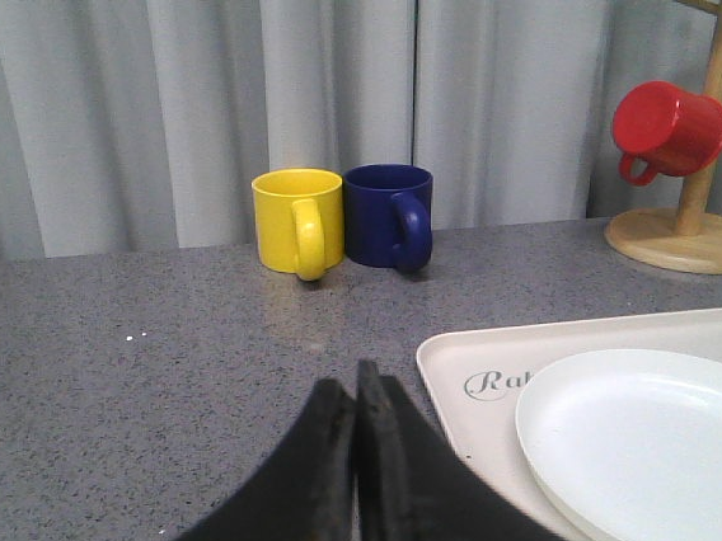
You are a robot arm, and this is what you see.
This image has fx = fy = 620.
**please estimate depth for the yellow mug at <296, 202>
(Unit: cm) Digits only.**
56.6

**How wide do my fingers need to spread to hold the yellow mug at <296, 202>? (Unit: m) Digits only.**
0.084

